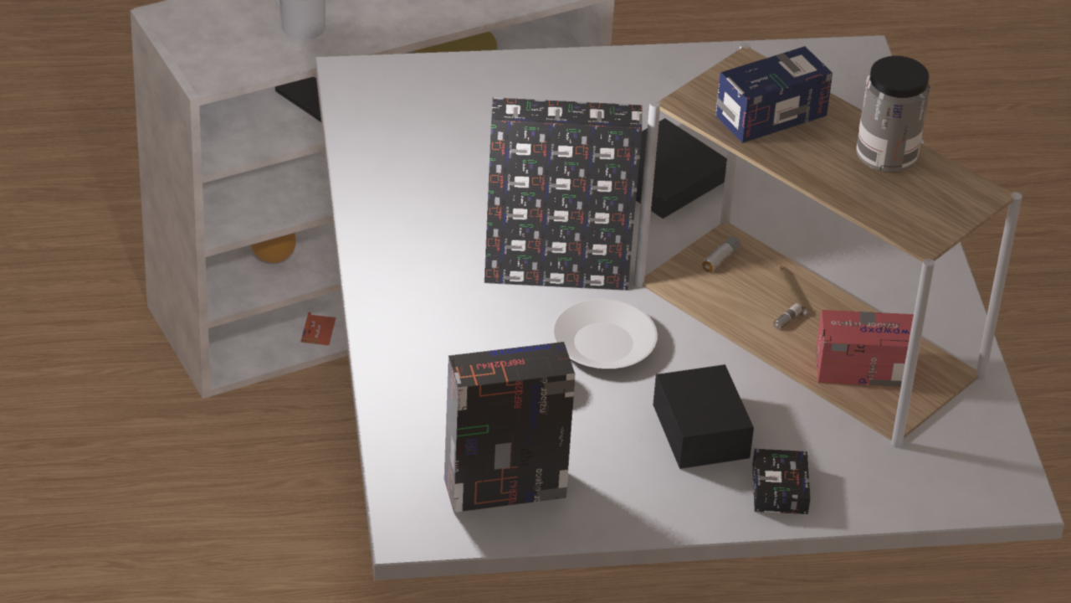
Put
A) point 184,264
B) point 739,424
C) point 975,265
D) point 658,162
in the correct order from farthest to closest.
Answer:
point 975,265 → point 184,264 → point 658,162 → point 739,424

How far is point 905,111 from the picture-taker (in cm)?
370.5

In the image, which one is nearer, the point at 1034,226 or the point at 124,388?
the point at 124,388

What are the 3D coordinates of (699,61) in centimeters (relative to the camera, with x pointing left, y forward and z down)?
(-25.5, 448.7, -37.4)

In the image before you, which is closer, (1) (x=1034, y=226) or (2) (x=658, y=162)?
(2) (x=658, y=162)

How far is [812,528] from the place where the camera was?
3.727 metres

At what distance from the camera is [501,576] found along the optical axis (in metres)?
4.931

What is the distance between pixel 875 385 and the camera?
3930mm

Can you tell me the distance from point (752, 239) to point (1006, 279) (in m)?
1.558

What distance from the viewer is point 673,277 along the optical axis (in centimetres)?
408.2

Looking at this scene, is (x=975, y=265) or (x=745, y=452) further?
(x=975, y=265)

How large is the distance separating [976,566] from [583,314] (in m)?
1.295

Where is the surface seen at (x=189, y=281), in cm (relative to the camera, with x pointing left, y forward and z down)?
(61.4, 509.7, -3.5)

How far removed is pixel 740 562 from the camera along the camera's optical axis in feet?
16.345

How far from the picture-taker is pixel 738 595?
4923 millimetres

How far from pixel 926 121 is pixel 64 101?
1776mm

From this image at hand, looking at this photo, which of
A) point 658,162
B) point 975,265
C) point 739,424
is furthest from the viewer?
point 975,265

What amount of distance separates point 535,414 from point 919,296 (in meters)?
0.516

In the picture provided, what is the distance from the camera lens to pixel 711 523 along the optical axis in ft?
12.221

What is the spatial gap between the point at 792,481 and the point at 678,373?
8.87 inches

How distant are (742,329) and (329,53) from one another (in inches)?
47.10

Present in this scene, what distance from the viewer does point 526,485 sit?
146.27 inches

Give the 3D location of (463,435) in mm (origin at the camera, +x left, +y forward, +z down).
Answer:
(90, 3630, 169)
